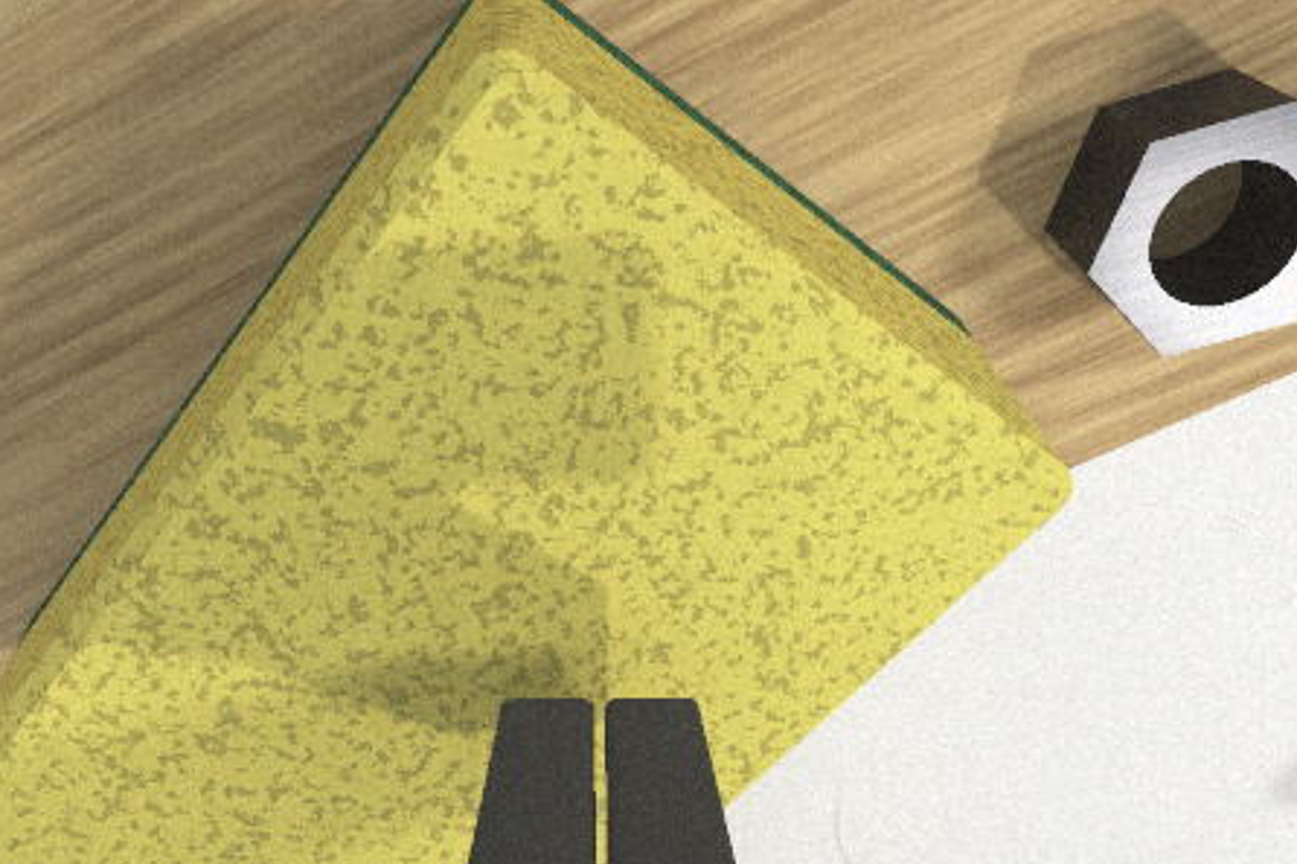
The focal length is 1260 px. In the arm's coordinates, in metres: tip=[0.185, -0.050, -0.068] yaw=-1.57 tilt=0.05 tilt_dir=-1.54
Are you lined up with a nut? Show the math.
Nut: at (1254, 237)
Where the gripper would land: (594, 693)
Offset right in the picture ≈ 0.077 m
Offset up in the picture ≈ 0.036 m
Picture right, in the arm's axes = (cos(yaw), sin(yaw)) = (cos(-1.57), sin(-1.57)) = (0.001, -1.000)
Picture up, in the arm's axes = (-sin(yaw), cos(yaw)) = (1.000, 0.001)
Move = offset right * picture right + offset up * picture up = 0.077 * (0.001, -1.000) + 0.036 * (1.000, 0.001) = (0.036, -0.077) m
New position = tip + move = (0.185, -0.050) + (0.036, -0.077) = (0.221, -0.127) m
Length of the move = sqrt(0.036^2 + (-0.077)^2) = 0.085 m
Lined up (within 0.02 m)? 0.085 >= 0.02, so no
